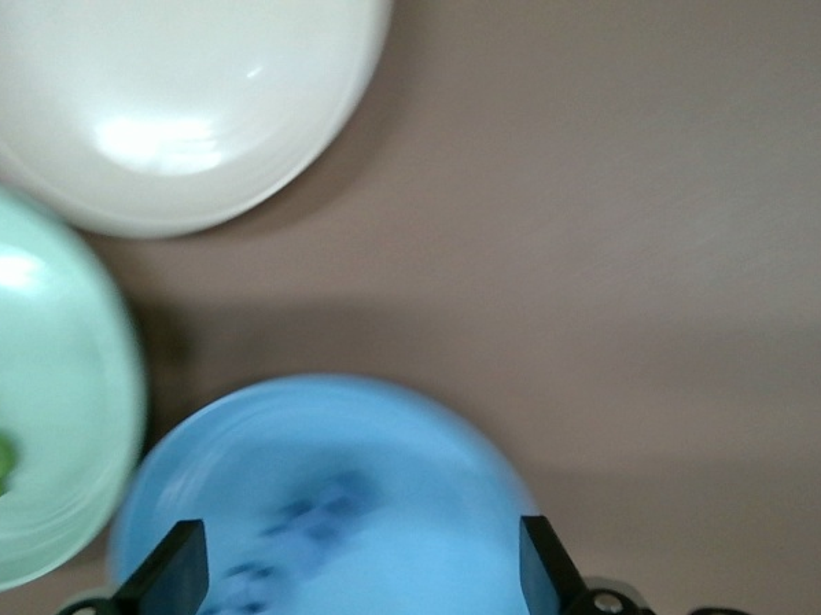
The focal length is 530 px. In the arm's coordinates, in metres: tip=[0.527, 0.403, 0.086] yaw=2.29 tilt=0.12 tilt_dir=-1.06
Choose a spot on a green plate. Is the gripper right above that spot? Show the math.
Green plate: pixel (54, 387)
Where the gripper would land: (397, 440)
Gap right in the picture ≈ -0.178 m
Gap up in the picture ≈ 0.023 m
Picture right, in the arm's axes = (cos(yaw), sin(yaw)) = (cos(2.29), sin(2.29)) = (-0.659, 0.752)
Picture up, in the arm's axes = (-sin(yaw), cos(yaw)) = (-0.752, -0.659)
Move = gap right × picture right + gap up × picture up = -0.178 × (-0.659, 0.752) + 0.023 × (-0.752, -0.659) = (0.100, -0.149) m
Target = tip + move = (0.527, 0.403) + (0.100, -0.149) = (0.627, 0.254) m
Distance to move = √(0.100² + (-0.149)²) = 0.179 m
Lined up (within 0.02 m)? 0.179 ≥ 0.02, so no
